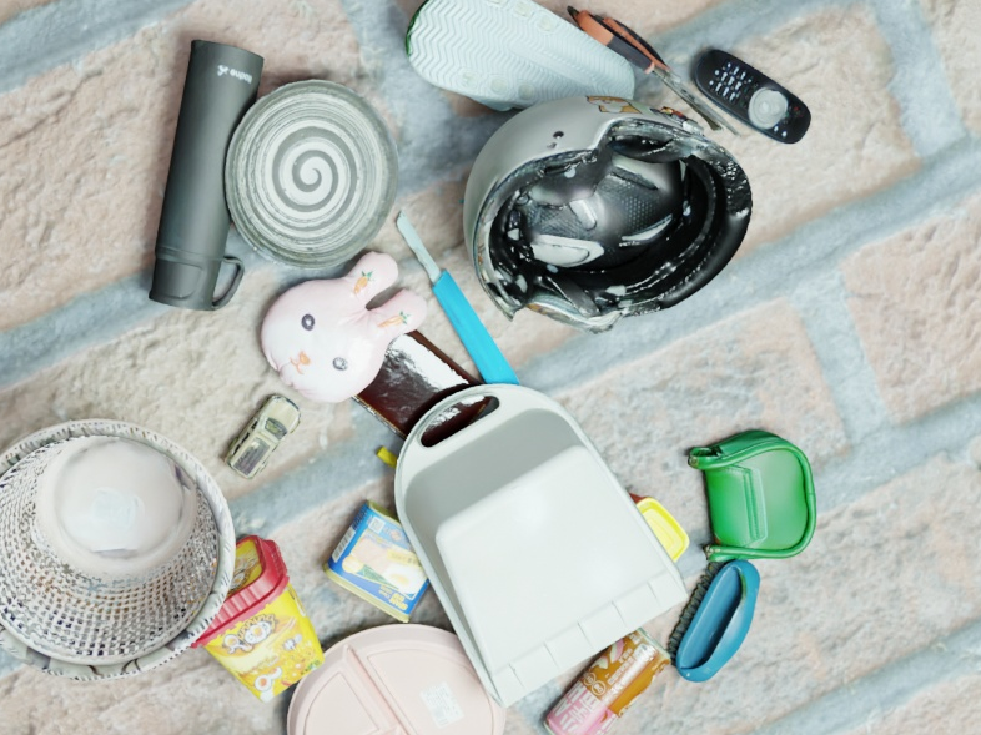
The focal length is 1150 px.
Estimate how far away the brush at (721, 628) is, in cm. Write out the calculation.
Edge pixels: (754, 565), (684, 678)
True size across the view ≈ 14.1 cm
Size in pixels = √((754 − 684)² + (678 − 565)²) = 133 px
Distance from the camera = focal length × true size / size in pixels = 1150 × 14.1 / 133 = 121.9 cm
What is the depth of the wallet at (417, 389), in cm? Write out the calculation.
Edge pixels: (445, 353), (385, 424)
True size across the view ≈ 9.4 cm
Size in pixels = √((445 − 385)² + (424 − 353)²) = 93 px
Distance from the camera = focal length × true size / size in pixels = 1150 × 9.4 / 93 = 116.2 cm
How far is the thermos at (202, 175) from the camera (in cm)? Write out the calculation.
Edge pixels: (227, 45), (191, 310)
True size across the view ≈ 25.3 cm
Size in pixels = √((227 − 191)² + (310 − 45)²) = 267 px
Distance from the camera = focal length × true size / size in pixels = 1150 × 25.3 / 267 = 109.0 cm
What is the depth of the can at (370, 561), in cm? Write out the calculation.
Edge pixels: (342, 534), (428, 586)
True size across the view ≈ 10.1 cm
Size in pixels = √((428 − 342)² + (586 − 534)²) = 100 px
Distance from the camera = focal length × true size / size in pixels = 1150 × 10.1 / 100 = 116.2 cm
